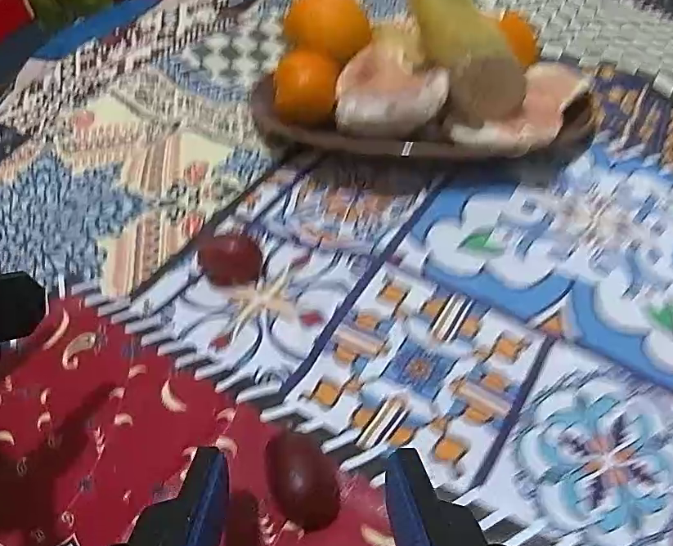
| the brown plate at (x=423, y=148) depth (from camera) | 7.8 inches |
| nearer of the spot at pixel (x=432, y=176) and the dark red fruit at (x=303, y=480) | the dark red fruit at (x=303, y=480) |
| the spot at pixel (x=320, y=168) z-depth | 9.6 inches |
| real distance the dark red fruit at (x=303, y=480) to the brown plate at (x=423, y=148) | 5.3 inches |
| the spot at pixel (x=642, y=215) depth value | 7.5 inches |
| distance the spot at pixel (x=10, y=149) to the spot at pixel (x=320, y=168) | 11.7 inches |
